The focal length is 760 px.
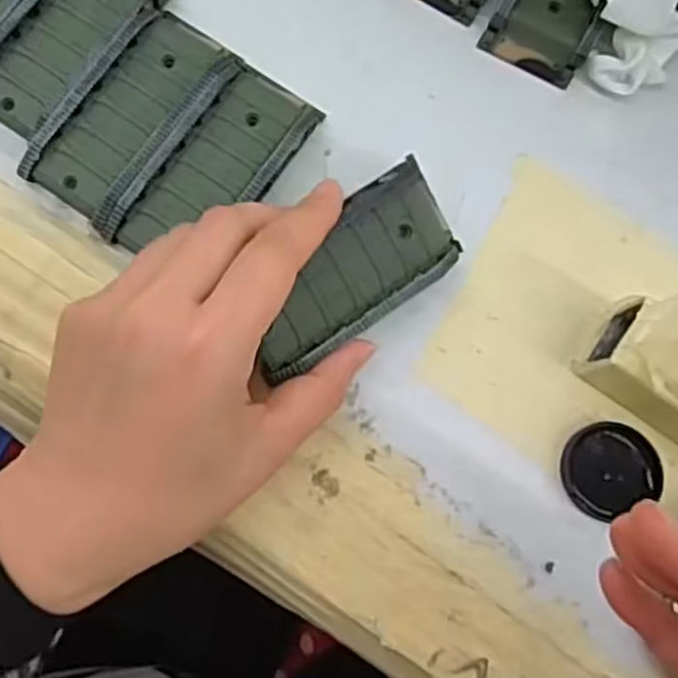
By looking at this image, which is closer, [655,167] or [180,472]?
[180,472]

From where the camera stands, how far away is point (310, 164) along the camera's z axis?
0.316 m

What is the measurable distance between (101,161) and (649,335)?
8.49 inches

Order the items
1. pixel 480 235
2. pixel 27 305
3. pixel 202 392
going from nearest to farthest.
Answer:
pixel 202 392 < pixel 27 305 < pixel 480 235

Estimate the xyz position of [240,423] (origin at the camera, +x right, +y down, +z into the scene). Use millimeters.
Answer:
(-32, 26, 242)

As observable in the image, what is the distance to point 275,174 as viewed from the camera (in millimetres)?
297

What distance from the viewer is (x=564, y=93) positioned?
334 mm

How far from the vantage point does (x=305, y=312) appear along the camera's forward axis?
277 millimetres

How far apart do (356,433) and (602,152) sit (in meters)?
0.161

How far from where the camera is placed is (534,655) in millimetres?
294

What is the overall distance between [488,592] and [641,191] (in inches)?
6.89

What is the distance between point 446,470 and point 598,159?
0.485 feet

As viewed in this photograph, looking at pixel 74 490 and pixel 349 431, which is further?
pixel 349 431

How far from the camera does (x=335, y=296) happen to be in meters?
0.281

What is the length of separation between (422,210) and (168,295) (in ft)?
0.376

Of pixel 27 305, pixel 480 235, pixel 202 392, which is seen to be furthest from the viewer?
pixel 480 235

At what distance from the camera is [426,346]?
1.014ft

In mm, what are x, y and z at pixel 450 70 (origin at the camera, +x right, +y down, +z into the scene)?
(49, -119, 331)

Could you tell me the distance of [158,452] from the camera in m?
0.228

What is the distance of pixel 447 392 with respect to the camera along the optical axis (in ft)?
1.009

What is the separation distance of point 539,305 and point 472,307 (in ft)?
0.090

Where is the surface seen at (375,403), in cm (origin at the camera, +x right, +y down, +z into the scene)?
(1.3, 2.4, 30.2)

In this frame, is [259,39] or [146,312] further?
[259,39]
